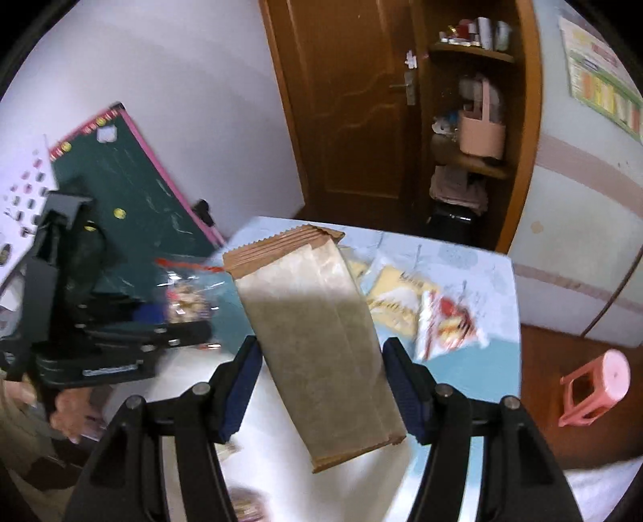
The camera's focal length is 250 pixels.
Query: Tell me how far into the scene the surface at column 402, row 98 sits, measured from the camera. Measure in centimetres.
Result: 100.7 cm or so.
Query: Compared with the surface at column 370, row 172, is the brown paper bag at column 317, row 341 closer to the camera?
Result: yes
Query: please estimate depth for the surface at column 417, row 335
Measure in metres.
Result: The depth is 0.315 m.
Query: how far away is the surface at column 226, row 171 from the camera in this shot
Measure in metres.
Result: About 1.093 m.
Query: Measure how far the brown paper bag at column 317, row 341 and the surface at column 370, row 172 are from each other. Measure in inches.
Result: That's roughly 60.2 in.
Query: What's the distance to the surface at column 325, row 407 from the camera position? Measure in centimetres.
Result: Somewhere near 10.3 cm.
